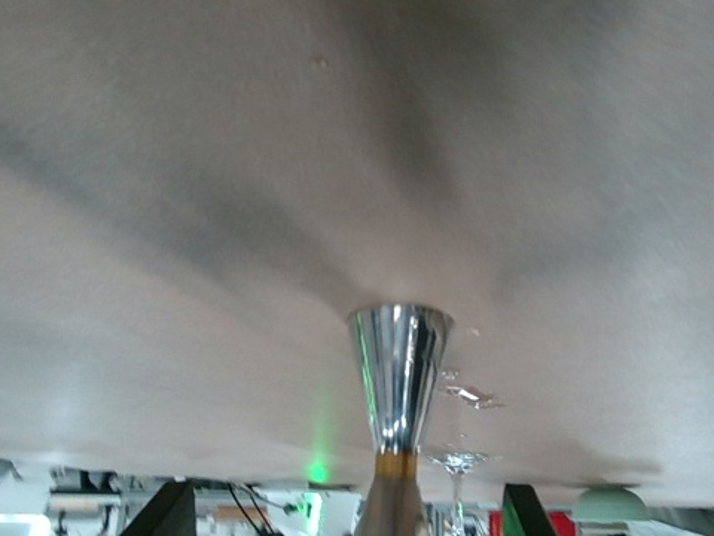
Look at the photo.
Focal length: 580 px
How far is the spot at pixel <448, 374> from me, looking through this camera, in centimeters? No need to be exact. 28
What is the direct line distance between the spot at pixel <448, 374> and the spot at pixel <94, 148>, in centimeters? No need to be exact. 20
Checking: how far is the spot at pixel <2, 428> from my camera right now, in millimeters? 519
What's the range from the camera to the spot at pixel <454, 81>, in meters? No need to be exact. 0.10
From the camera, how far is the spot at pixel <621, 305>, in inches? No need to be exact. 8
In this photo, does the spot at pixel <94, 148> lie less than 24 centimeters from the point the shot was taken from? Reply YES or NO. YES
